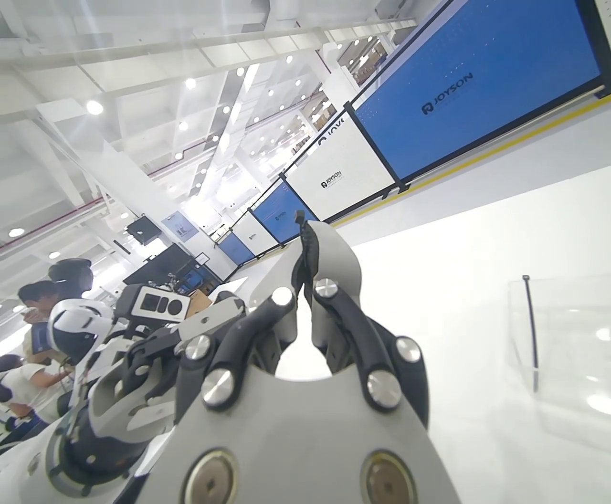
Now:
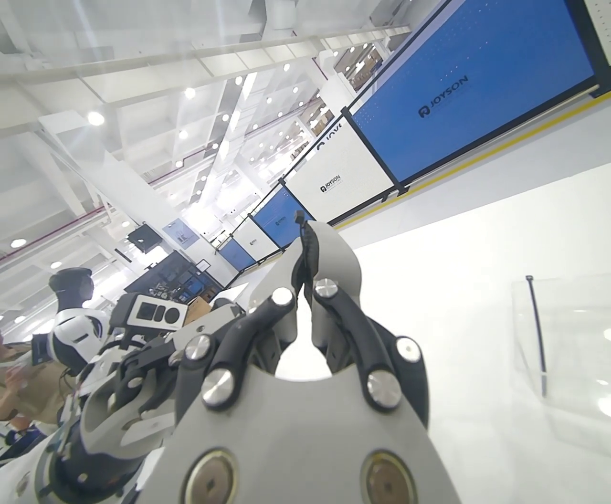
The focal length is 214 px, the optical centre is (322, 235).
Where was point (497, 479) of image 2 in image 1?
[487, 469]
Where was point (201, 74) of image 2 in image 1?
[202, 64]
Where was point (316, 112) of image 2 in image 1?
[318, 106]
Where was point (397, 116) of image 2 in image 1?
[400, 113]
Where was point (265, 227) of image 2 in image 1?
[265, 222]
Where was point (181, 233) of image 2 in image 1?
[180, 226]
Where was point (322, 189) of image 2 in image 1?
[323, 184]
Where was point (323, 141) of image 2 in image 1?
[325, 136]
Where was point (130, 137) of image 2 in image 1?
[129, 128]
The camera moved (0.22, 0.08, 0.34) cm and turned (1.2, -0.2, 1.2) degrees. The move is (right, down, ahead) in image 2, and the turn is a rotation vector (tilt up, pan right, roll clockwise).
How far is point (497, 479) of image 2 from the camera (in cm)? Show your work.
Match in image 1: (487, 469)
Lens distortion: small
Corrected for the turn = (487, 469) rotated by (-1.2, 0.2, -1.2) degrees = (497, 476)
Parallax in y = 476 − 479 = -3 px, too small to triangulate
Depth ≈ 15.9 cm
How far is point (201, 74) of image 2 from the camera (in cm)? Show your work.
Match in image 1: (202, 64)
Lens distortion: small
Corrected for the turn = (202, 64) rotated by (-1.2, 0.2, -1.2) degrees = (201, 74)
Parallax in x = 201 − 201 = 0 px, too small to triangulate
Depth ≈ 315.2 cm
